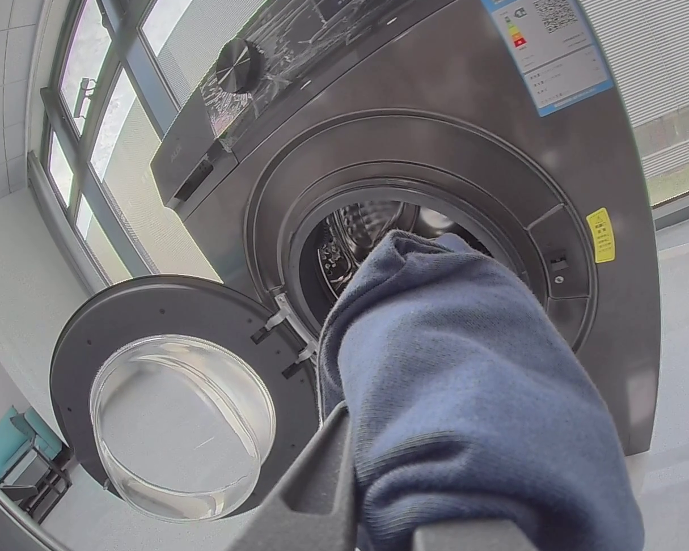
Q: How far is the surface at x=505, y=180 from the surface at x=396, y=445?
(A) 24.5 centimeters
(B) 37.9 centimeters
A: A
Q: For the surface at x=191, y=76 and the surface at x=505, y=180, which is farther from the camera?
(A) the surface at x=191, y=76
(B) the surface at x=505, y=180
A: A
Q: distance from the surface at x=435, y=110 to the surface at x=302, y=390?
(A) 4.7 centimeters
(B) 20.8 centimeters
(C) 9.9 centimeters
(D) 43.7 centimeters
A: D
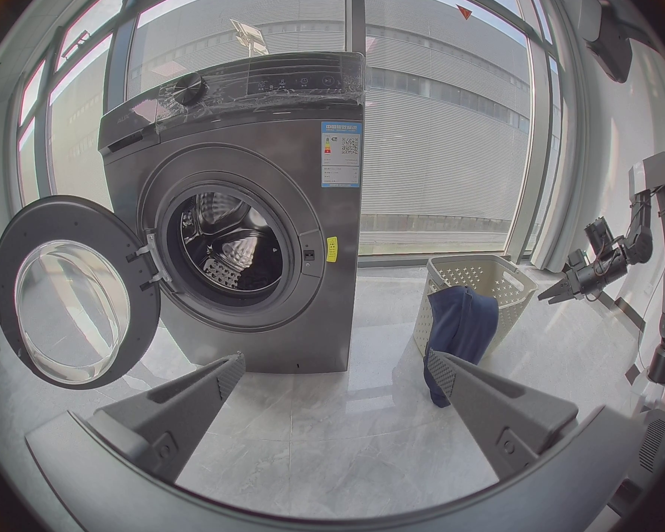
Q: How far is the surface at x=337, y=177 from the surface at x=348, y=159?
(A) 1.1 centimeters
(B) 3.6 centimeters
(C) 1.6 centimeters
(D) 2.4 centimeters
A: B
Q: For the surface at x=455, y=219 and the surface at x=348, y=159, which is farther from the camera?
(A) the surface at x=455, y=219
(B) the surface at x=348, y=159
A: A
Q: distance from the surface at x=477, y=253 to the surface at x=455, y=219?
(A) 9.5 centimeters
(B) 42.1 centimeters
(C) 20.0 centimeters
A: B
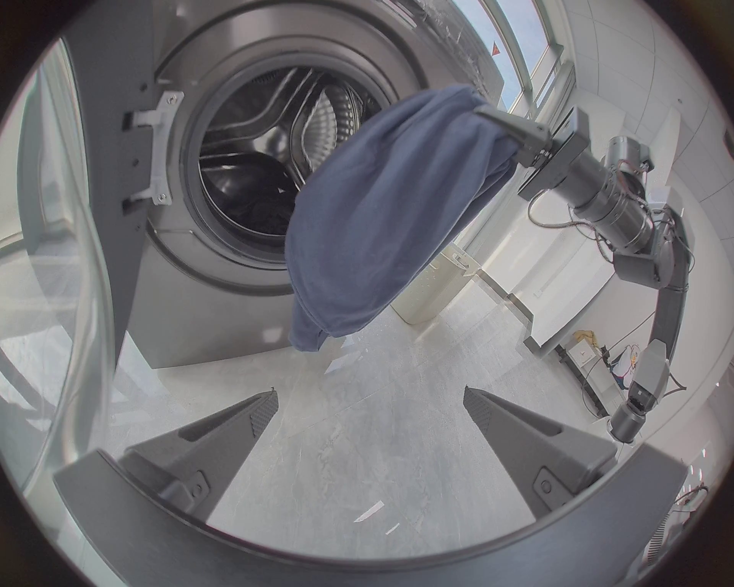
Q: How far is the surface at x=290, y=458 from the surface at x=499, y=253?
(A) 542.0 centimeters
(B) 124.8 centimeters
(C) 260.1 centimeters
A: C
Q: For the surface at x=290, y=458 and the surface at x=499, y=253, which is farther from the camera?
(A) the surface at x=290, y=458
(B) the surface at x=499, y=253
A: B
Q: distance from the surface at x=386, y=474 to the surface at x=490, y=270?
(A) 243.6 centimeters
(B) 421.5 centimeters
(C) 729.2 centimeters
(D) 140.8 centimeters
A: A
